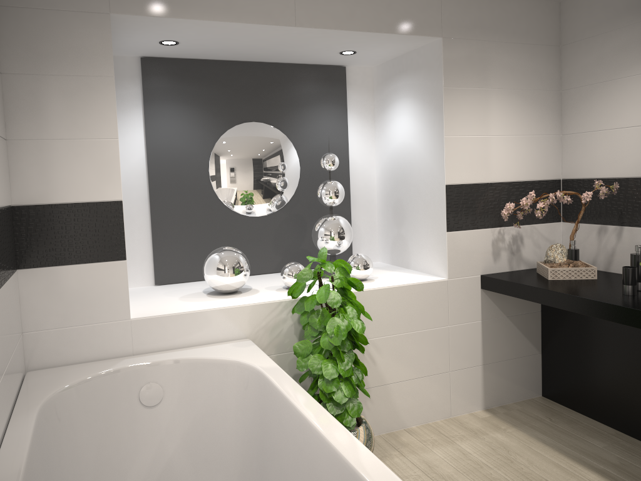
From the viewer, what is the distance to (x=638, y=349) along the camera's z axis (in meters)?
2.95

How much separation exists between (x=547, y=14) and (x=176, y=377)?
119 inches

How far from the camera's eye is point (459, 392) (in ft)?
11.0

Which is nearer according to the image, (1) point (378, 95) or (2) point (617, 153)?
(2) point (617, 153)

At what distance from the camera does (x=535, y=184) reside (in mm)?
3501

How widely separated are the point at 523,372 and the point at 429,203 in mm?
1255

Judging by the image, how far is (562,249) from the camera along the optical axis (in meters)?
3.24

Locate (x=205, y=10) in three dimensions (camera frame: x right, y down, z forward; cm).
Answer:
(-55, -101, 266)

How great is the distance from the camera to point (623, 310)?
2472 millimetres

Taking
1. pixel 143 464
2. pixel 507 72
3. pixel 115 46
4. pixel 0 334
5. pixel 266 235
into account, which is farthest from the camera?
pixel 266 235

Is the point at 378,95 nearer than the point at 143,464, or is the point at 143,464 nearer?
the point at 143,464

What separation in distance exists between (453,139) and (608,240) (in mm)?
1102

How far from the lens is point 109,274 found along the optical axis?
2.56 m

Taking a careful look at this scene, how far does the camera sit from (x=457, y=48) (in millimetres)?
3221

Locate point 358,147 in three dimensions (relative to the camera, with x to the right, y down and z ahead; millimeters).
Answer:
(274, -532, 3951)

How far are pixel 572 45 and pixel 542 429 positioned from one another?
7.58 ft

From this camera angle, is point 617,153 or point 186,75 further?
point 186,75

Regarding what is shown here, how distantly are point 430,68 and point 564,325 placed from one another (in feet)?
5.78

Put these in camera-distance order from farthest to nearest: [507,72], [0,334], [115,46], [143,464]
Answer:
[507,72] > [115,46] > [143,464] > [0,334]

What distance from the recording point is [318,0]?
2877 mm

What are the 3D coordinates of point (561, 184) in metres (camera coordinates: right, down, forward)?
(1.56, -0.24, 3.59)

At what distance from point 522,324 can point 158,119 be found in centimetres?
261

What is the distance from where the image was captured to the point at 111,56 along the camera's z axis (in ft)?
8.23
